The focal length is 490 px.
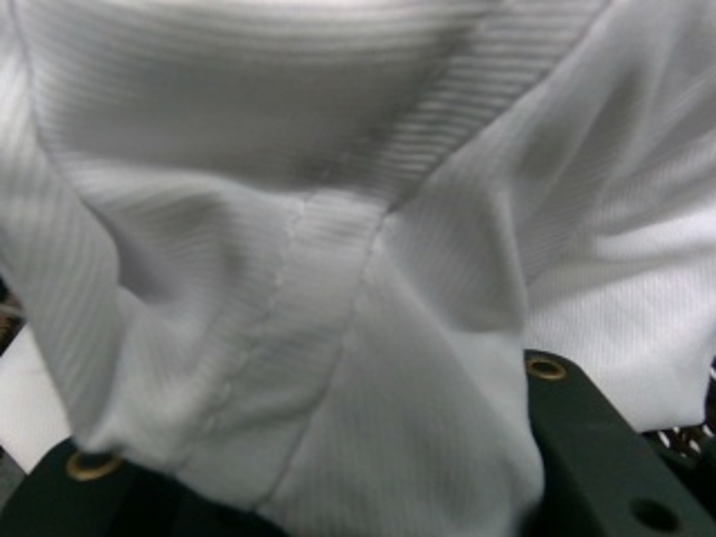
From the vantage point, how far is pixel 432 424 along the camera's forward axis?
0.199 ft

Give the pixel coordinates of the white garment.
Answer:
(338, 249)

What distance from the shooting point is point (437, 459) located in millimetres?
61

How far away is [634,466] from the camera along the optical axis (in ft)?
0.195

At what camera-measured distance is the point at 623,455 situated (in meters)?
0.061

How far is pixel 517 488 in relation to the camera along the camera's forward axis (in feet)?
0.207

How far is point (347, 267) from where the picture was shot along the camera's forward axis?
5.8 centimetres

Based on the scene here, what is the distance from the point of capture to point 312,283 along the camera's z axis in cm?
5.8

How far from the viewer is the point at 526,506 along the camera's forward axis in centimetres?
6.4
